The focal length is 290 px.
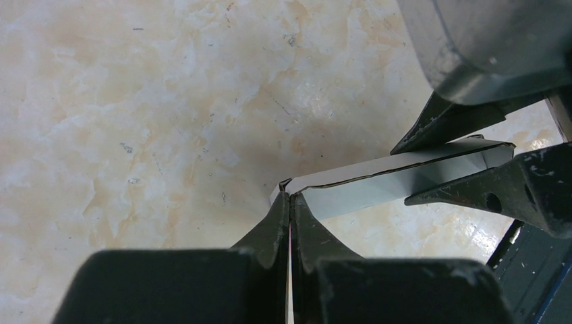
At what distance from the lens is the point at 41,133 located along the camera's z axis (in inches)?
8.21

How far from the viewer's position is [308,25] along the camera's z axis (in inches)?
9.54

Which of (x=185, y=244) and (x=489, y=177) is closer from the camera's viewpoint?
(x=489, y=177)

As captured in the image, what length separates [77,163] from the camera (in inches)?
8.35

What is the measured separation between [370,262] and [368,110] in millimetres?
232

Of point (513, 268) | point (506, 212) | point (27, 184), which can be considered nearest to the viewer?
point (506, 212)

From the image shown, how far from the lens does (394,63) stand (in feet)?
0.836

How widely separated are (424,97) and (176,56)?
0.213m

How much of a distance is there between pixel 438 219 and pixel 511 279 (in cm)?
9.6

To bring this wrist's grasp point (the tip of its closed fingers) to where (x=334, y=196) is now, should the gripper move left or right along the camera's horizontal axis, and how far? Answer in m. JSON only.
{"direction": "right", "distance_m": 0.023}

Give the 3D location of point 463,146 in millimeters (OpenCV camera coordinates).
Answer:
(99, -9, 167)

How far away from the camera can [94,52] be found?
0.215 m

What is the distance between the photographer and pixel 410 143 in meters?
0.164

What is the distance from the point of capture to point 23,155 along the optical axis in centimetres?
20.6

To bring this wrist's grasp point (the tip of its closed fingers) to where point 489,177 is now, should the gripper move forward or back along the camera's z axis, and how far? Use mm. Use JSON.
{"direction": "back", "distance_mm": 42}

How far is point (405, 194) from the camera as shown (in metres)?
0.163

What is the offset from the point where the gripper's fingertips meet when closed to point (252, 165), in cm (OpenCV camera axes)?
(-3.1, -1.6, 8.4)

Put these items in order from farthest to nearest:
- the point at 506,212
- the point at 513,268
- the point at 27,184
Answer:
the point at 513,268, the point at 27,184, the point at 506,212

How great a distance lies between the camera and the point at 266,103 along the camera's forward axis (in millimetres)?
236

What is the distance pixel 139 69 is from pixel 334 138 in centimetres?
16.2

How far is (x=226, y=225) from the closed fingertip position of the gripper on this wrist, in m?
0.100

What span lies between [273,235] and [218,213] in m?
0.148

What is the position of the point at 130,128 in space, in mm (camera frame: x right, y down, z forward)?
(-121, -25, 219)

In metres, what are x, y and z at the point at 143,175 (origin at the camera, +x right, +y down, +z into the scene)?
(-0.112, 0.010, 0.220)

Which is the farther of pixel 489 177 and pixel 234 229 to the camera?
pixel 234 229

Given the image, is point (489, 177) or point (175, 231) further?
point (175, 231)
